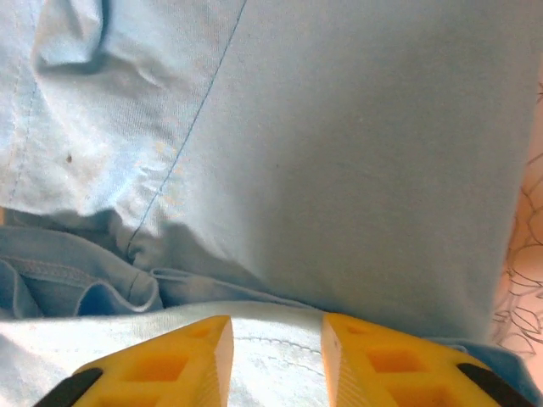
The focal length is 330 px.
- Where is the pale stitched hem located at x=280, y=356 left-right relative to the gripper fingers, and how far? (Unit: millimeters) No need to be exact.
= right: 1
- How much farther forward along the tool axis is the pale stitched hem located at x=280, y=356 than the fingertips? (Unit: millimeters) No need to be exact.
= 6
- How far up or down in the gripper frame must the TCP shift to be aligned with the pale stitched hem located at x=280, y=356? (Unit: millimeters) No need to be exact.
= down: 18
